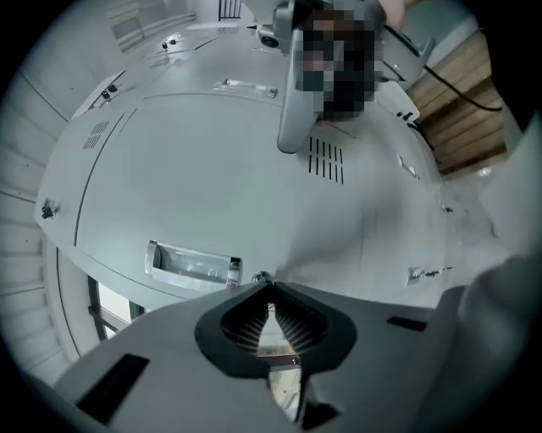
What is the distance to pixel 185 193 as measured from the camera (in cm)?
12.5

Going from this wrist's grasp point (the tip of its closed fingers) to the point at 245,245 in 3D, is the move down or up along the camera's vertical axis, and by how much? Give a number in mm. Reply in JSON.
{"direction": "up", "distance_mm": 25}

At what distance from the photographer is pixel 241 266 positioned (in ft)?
0.416

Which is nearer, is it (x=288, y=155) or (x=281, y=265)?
(x=281, y=265)

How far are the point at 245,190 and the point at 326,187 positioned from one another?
0.354 ft

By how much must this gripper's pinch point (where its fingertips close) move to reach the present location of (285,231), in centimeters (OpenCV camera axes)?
(1.1, -3.9, 3.2)

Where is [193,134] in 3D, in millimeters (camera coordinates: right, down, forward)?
(-99, -112, 136)

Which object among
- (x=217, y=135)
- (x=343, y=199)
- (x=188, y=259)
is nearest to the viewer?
(x=188, y=259)

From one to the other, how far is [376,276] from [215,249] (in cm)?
24.4

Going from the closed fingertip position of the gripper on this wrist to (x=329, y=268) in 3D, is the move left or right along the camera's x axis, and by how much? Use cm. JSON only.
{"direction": "right", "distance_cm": 6.9}

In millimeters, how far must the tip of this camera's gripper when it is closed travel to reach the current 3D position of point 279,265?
25

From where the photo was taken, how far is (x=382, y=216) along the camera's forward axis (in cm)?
18.3

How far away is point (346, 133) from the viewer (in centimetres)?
19.5

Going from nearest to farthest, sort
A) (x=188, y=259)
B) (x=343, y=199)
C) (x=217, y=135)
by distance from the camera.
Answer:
(x=188, y=259) < (x=217, y=135) < (x=343, y=199)

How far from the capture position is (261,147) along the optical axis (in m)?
0.152

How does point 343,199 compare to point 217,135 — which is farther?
point 343,199

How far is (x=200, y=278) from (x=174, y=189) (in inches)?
4.04

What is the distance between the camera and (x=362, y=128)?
213 mm

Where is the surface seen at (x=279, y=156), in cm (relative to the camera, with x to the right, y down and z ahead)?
(1.4, -8.1, 15.5)

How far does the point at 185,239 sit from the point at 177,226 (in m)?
0.018

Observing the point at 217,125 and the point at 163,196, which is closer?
the point at 163,196

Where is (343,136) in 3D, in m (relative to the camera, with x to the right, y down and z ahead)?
(0.136, -0.150, 0.191)

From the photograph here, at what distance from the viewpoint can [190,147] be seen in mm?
133

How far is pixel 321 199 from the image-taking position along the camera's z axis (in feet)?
0.519

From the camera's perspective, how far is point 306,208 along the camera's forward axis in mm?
151

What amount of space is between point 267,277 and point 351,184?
18.0 cm

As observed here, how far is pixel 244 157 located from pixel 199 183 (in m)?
0.061
